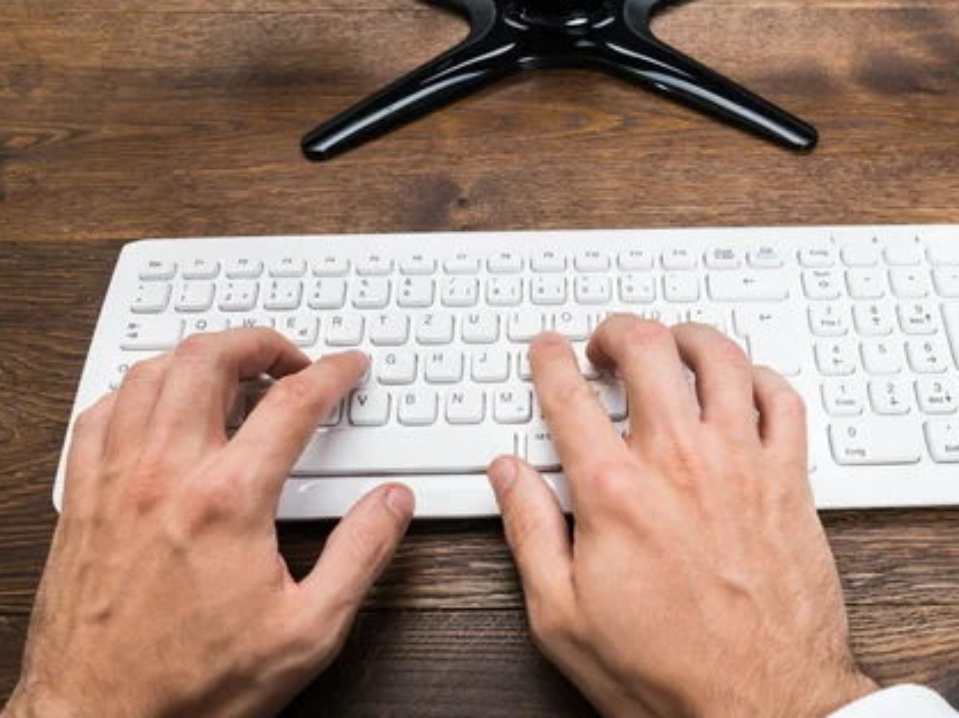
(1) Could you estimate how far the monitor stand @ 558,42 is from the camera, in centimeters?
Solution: approx. 66.5 cm
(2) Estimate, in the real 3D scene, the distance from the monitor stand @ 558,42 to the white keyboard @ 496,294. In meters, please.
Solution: approx. 0.198 m
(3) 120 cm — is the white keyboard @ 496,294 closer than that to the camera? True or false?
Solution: true
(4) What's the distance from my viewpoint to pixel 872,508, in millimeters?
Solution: approx. 488 mm
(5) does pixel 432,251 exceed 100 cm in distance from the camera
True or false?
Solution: false
